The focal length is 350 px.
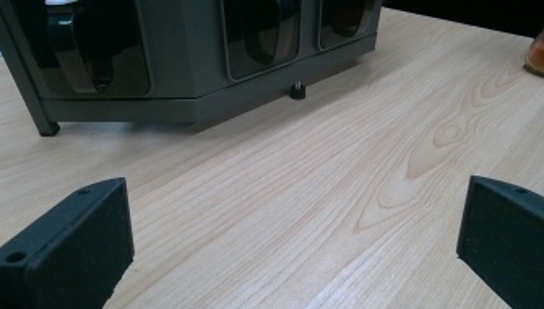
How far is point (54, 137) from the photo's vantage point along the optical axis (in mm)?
290

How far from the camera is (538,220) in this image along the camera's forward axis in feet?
0.248

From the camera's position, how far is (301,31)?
32.9 cm

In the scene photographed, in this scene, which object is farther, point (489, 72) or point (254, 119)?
point (489, 72)

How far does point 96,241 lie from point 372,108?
31.7cm

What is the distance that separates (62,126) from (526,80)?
0.502 m

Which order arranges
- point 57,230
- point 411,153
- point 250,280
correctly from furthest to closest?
point 411,153 → point 250,280 → point 57,230

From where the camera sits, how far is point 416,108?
358 millimetres

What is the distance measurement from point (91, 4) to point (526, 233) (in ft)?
0.827

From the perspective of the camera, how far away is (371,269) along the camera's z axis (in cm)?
19.0

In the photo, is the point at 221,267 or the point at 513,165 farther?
the point at 513,165

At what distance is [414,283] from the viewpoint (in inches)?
7.23

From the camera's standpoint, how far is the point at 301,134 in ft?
1.007

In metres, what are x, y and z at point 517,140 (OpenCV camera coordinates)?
(0.209, -0.011, 0.310)

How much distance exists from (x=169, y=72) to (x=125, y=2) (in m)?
0.052

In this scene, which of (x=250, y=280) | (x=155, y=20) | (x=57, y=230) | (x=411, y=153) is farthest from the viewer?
(x=411, y=153)

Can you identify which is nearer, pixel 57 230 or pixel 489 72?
pixel 57 230

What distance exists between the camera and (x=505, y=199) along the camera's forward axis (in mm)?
83

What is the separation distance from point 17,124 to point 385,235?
32.1cm

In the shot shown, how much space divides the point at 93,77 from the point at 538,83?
1.532 ft

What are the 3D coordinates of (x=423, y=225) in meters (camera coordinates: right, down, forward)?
(0.093, 0.044, 0.220)

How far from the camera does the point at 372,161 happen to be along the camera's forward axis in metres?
0.276

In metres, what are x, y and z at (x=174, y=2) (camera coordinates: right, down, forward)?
(-0.063, -0.098, 0.229)
